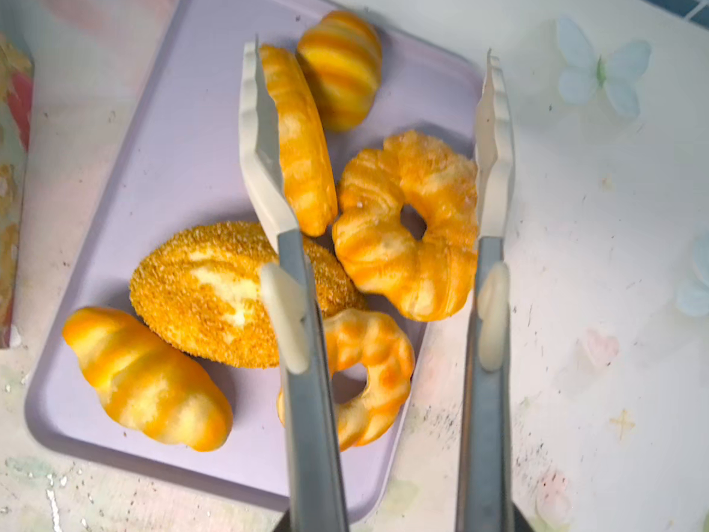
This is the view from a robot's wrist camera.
The croissant is the target; the vertical direction the seeded loaf needs to travel in the image is up.
To line up with the gripper, the croissant must be moved to the right in this image.
Compared with the seeded loaf, the jaws are further to the right in the image.
